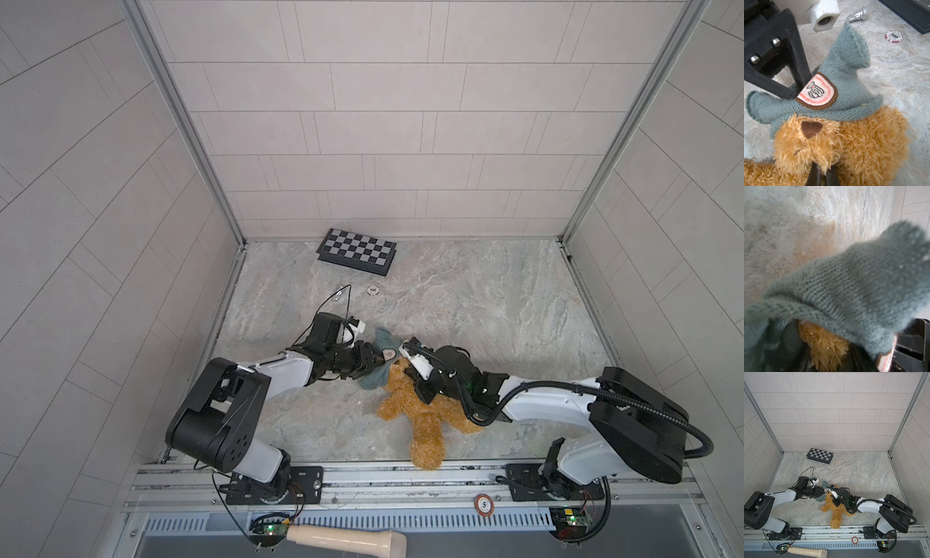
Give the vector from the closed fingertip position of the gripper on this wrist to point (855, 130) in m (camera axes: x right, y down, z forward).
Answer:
(0.031, -0.027, 0.001)

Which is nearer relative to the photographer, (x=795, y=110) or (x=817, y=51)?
(x=795, y=110)

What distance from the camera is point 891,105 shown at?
0.662 ft

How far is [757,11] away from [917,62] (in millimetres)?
292

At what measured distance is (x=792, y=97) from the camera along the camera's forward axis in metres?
0.09

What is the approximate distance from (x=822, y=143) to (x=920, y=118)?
191 mm

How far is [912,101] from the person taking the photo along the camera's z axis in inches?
8.28

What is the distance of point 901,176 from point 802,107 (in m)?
0.16

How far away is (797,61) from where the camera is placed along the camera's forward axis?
3.66 inches

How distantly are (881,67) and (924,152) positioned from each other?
0.507 ft

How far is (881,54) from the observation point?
0.27 m

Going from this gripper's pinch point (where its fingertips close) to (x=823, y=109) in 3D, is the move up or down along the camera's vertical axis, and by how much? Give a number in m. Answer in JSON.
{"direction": "up", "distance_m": 0.044}

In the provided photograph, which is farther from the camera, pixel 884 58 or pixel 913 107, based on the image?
pixel 884 58

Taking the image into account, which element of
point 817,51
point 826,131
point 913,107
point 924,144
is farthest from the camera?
point 817,51

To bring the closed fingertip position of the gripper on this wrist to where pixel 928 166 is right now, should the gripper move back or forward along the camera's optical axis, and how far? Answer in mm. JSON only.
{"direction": "forward", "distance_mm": 72}

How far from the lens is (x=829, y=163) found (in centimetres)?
6.7

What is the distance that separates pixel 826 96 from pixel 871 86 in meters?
0.15

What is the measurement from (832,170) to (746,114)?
7.50 inches

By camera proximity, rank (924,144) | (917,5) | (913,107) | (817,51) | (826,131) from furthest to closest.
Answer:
1. (917,5)
2. (817,51)
3. (913,107)
4. (924,144)
5. (826,131)

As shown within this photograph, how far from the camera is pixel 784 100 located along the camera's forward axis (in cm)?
9.0

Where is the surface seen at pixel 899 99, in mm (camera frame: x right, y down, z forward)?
(110, 13, 209)

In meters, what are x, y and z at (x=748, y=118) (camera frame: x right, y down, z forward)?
(-0.160, 0.043, 0.163)

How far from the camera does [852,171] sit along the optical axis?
81 millimetres

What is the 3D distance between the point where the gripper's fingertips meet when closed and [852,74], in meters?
0.08

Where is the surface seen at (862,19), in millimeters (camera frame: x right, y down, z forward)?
(67, -189, 318)

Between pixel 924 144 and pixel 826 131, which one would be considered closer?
pixel 826 131

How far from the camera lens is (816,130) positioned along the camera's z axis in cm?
7.6
